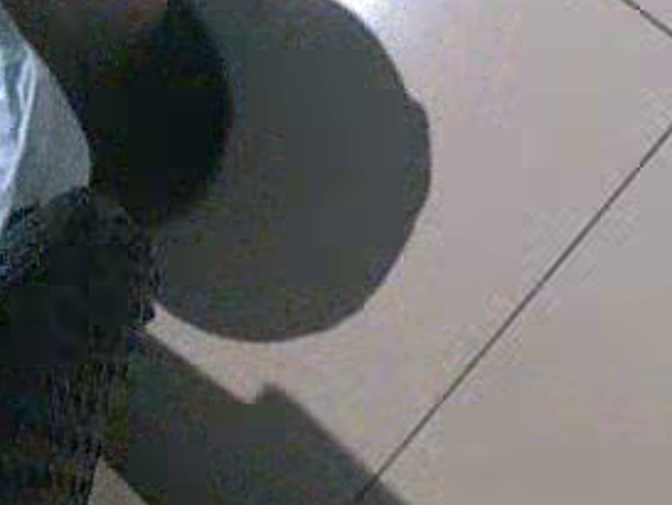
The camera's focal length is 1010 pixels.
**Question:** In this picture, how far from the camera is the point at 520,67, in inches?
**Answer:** 27.5 inches

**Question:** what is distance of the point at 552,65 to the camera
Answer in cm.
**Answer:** 69.2 centimeters

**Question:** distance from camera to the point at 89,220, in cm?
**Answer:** 9.5 centimeters

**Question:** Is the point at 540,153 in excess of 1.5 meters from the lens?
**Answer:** no

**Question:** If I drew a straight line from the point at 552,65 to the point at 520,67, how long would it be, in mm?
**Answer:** 23 millimeters

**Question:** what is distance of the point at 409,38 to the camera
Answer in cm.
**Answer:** 72.3 centimeters

